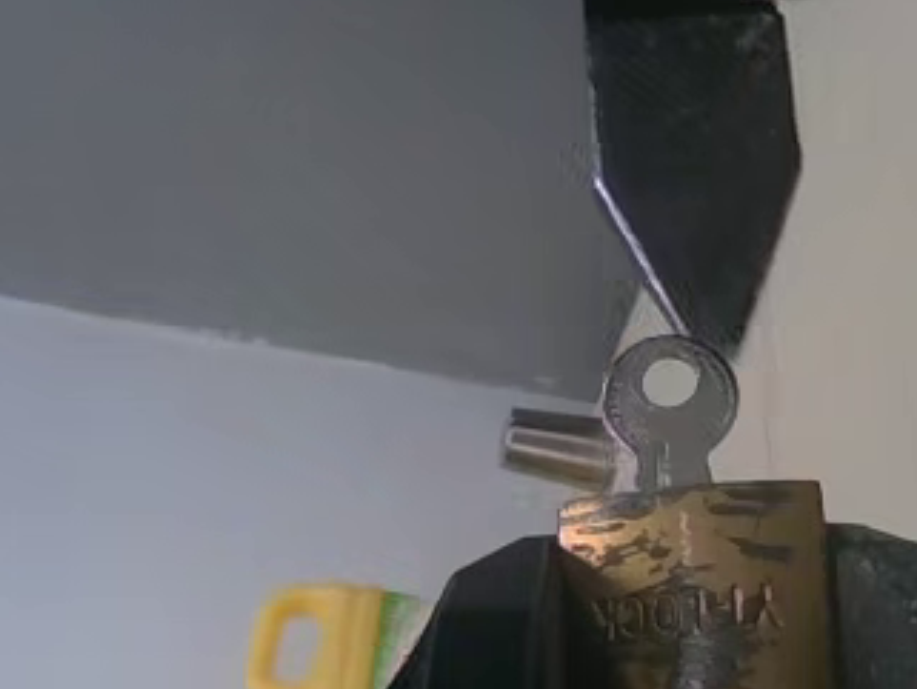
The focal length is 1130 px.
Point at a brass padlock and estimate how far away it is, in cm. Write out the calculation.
Location: (701, 584)
Edge pixels: (582, 670), (833, 663)
Span in the image = √((833 − 582)² + (670 − 663)²) = 251 px
Physical span ≈ 2.1 cm
Depth = focal length × physical span / span in the image = 1130 × 2.1 / 251 = 9.5 cm
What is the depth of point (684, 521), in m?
0.09
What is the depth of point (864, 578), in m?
0.09
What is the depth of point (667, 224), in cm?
11.9
